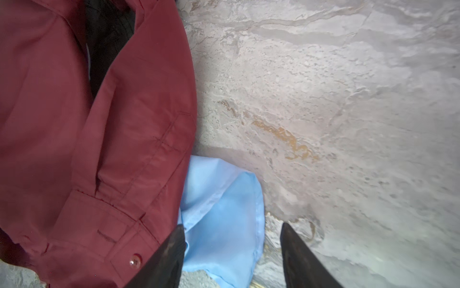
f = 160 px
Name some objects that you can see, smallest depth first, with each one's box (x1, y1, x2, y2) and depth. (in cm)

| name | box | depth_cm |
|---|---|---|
| dark red shirt | [0, 0, 196, 288] | 14.1 |
| light blue cloth | [179, 156, 265, 288] | 15.9 |

